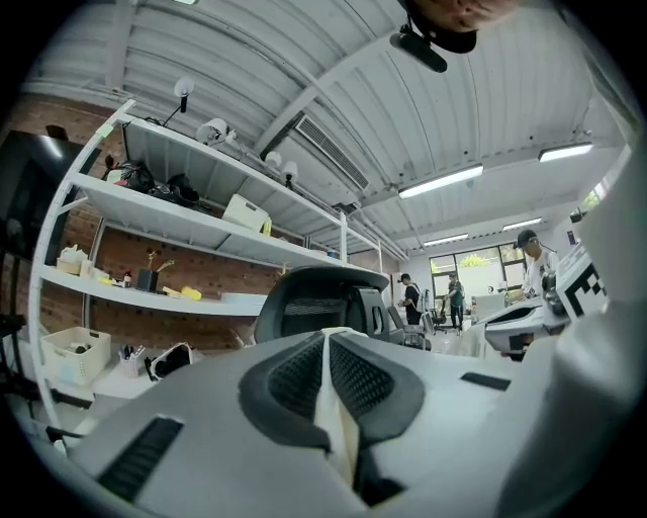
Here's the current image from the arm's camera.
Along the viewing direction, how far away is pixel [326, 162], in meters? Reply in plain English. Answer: The estimated depth of pixel [326, 162] from the camera is 1.636 meters.
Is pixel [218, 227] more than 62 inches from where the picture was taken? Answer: no
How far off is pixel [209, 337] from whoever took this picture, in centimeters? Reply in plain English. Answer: From the lens, pixel [209, 337] is about 101.0 centimeters away.
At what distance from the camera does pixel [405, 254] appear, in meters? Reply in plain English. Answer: Pixel [405, 254] is at a depth of 5.282 meters.
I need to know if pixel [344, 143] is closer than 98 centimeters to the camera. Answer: no
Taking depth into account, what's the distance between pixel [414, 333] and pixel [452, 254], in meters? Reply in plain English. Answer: The straight-line distance between pixel [414, 333] and pixel [452, 254] is 4.315 meters.
